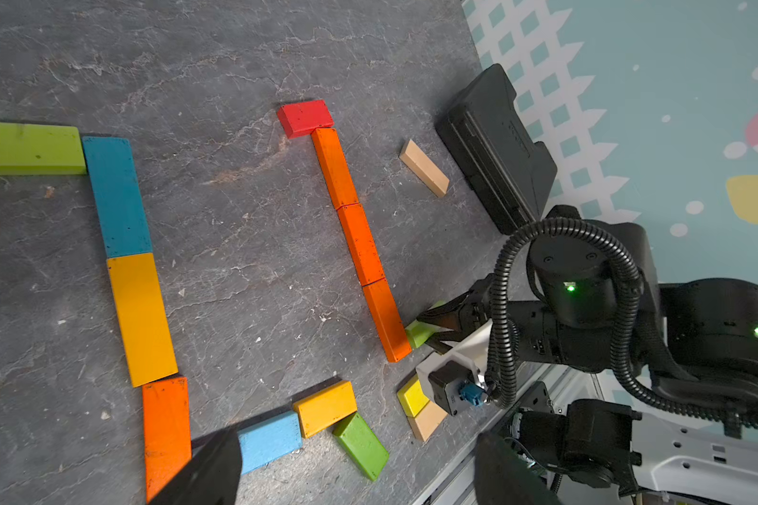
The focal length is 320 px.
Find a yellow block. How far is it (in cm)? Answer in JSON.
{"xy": [133, 274], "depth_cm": 23.9}
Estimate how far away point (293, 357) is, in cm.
31.0
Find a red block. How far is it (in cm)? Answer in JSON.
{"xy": [305, 116], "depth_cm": 36.1}
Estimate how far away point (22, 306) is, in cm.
21.2
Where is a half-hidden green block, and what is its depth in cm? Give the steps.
Location: (0, 148)
Opposite edges: (20, 174), (21, 123)
Span in pixels = √((21 - 20)² + (174 - 123)²) = 51 px
Real span ≈ 3.3 cm
Distance from the camera = focal length · real span / span in pixels = 320 · 3.3 / 51 = 20.7 cm
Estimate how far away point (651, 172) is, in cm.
54.1
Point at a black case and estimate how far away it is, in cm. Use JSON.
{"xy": [508, 165], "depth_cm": 51.1}
